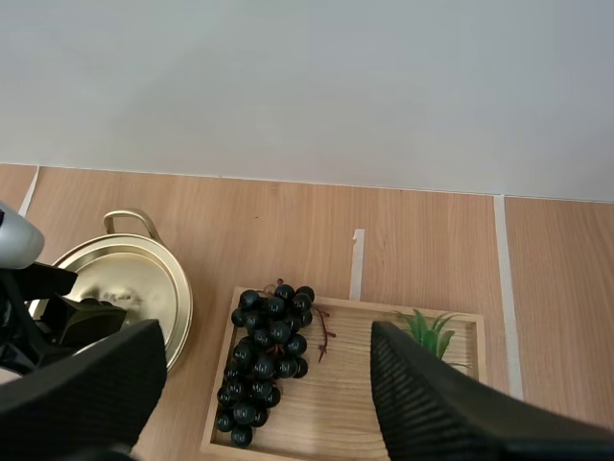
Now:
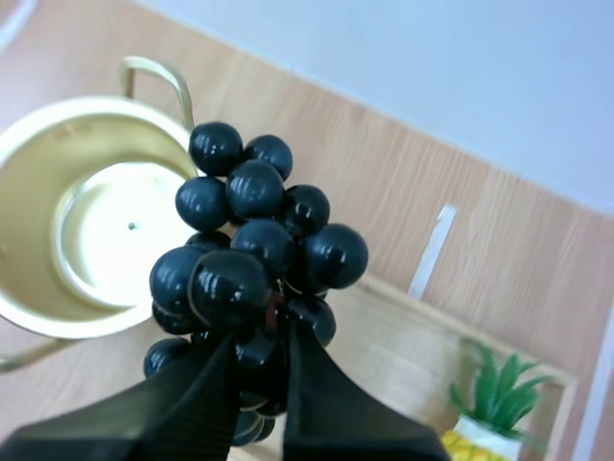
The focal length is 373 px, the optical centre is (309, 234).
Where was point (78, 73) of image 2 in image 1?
[72, 232]
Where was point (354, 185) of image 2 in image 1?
[287, 238]
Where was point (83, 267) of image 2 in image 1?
hidden
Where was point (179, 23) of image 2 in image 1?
[133, 173]
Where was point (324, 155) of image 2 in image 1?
[260, 225]
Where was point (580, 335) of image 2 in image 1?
[483, 282]
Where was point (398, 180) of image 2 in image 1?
[317, 223]
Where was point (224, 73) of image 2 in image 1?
[174, 195]
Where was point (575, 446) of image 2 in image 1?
[506, 363]
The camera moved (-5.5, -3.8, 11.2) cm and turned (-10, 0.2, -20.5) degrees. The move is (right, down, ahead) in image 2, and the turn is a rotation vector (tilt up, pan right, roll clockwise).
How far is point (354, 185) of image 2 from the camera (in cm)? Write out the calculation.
Match in image 1: (287, 238)
Lens distortion: small
With the camera's turn undone = (287, 238) rotated by (10, -0.2, 20.5) degrees = (297, 165)
Parallax in x = 297 − 354 = -57 px
Pixels from centre = 297 − 309 = -12 px
Depth = (focal length × move right − pixels from centre × move ahead) ÷ parallax = (373 × (-5.5) − (-12) × 11.2) ÷ (-57) = (-2051.5 − (-134.4)) ÷ (-57) = -1917.1 ÷ (-57) = 33.6 cm
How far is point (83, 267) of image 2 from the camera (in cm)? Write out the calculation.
Match in image 1: hidden, so can't triangulate
Estimated depth ≈ 30.9 cm
